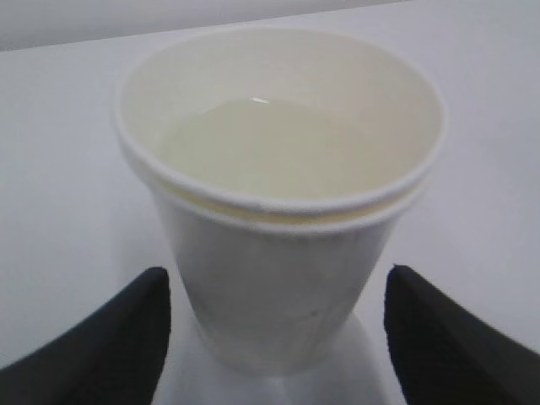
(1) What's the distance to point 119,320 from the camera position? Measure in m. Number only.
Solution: 0.085
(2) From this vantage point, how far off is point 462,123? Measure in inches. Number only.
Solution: 9.7
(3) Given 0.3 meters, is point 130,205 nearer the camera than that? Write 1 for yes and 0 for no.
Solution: 1
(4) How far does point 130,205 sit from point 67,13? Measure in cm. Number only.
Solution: 20.6
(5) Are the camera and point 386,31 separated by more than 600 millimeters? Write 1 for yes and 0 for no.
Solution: 0
